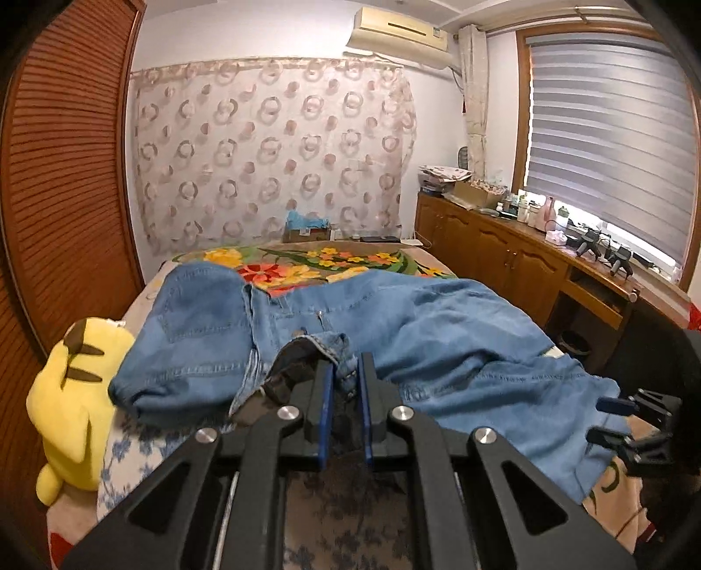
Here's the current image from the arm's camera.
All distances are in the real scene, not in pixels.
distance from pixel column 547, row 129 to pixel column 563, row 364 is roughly 2.0 meters
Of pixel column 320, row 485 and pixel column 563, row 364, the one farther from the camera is pixel column 563, row 364.
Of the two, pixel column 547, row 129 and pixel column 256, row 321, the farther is pixel column 547, row 129.
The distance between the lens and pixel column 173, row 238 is 1.8 meters.
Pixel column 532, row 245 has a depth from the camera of 1.2 meters.
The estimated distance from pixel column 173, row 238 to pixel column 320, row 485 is 2.2 meters.
